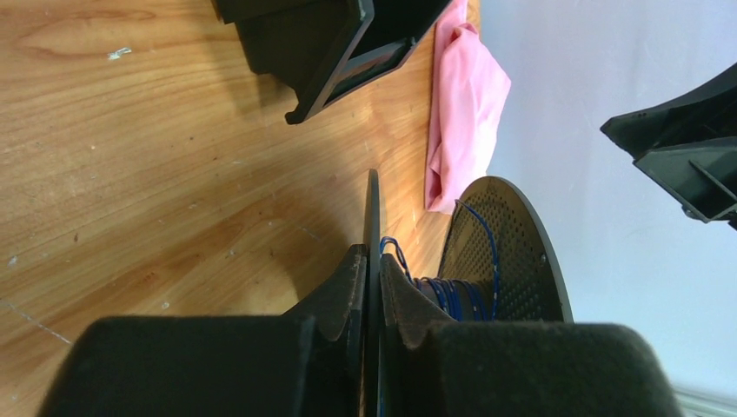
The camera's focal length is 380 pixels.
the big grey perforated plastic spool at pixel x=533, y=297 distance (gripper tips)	6 centimetres
